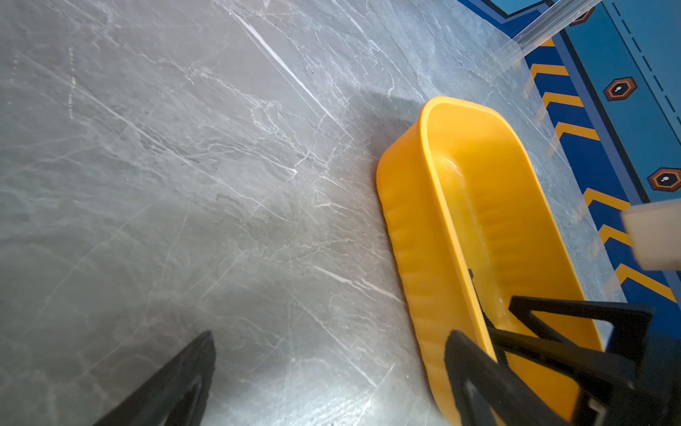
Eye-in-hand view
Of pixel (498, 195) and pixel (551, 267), pixel (498, 195) is lower.
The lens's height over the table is 6.1 inches.
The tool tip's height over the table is 2.4 inches.
